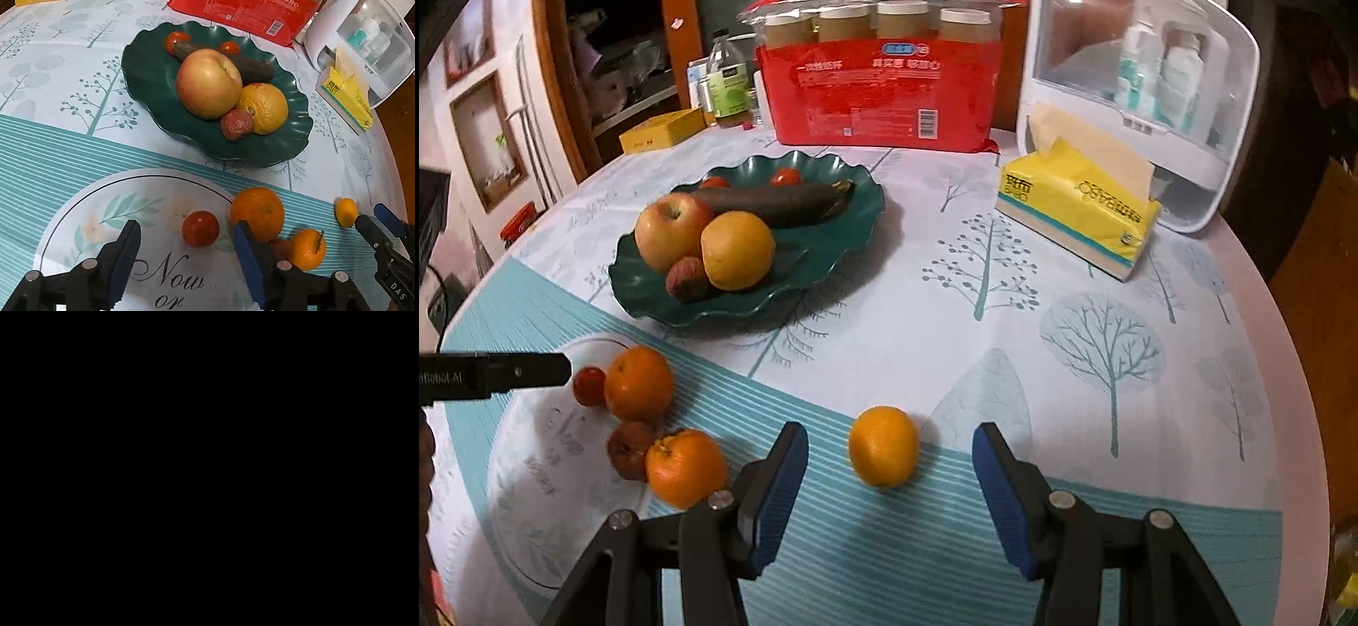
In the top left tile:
Looking at the picture, what's the actual width of the red round fruit at x=201, y=228? No need to be exact. Don't use digits.
Twenty-eight millimetres.
checking depth order, the red round fruit at x=201, y=228 or the small reddish wrinkly fruit at x=235, y=124 nearer the camera?
The red round fruit.
What's the camera depth reading for the apple at x=208, y=84? No need to be exact. Don't use digits.
One hundred fifty-three millimetres.
How far is the yellow-orange citrus at x=265, y=109 away from the small reddish wrinkly fruit at x=235, y=124? No need to be exact. Don't use digits.
Thirty-five millimetres.
